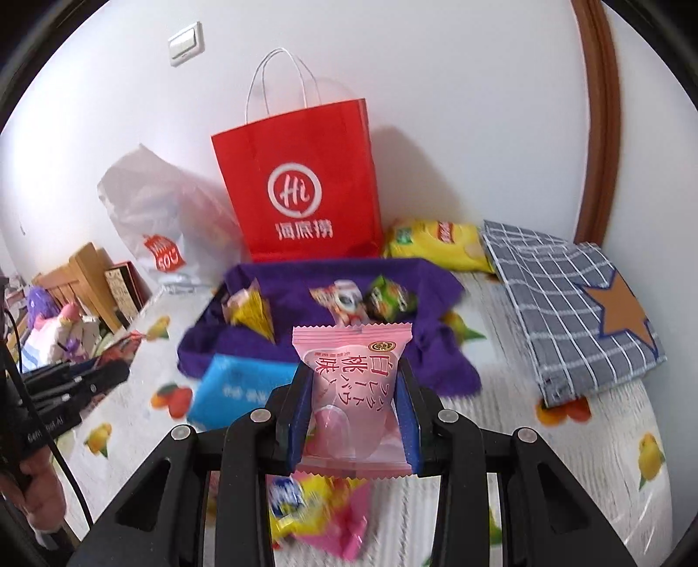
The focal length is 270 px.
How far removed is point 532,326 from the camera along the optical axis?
0.264m

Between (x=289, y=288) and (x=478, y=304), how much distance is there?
295 millimetres

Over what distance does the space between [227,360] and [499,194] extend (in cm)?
52.3

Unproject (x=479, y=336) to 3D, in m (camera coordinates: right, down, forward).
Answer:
(0.157, 0.049, 0.310)

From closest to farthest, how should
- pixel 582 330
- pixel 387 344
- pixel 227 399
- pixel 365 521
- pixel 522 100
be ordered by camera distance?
pixel 387 344, pixel 365 521, pixel 227 399, pixel 582 330, pixel 522 100

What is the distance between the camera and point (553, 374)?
22.1 cm

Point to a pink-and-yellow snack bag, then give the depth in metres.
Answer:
(319, 515), 0.139 metres

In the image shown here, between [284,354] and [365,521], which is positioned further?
[284,354]

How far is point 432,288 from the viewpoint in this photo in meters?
0.355

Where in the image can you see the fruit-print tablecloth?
(567, 458)

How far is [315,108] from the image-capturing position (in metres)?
0.274

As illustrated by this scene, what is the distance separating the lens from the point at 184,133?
40.7 centimetres

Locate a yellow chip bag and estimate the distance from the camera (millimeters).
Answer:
(436,244), 416 millimeters

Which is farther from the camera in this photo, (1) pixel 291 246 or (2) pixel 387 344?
(1) pixel 291 246

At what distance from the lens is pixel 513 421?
219mm

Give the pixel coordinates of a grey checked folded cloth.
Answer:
[576, 305]

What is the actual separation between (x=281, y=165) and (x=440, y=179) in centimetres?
28.1

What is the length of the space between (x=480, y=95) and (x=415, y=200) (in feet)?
0.794

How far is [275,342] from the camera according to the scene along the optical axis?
346 millimetres

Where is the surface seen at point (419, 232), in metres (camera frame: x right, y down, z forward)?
(0.109, -0.107, 0.431)

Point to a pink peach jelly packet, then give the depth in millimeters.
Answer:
(354,393), 103 millimeters

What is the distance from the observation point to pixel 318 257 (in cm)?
42.8
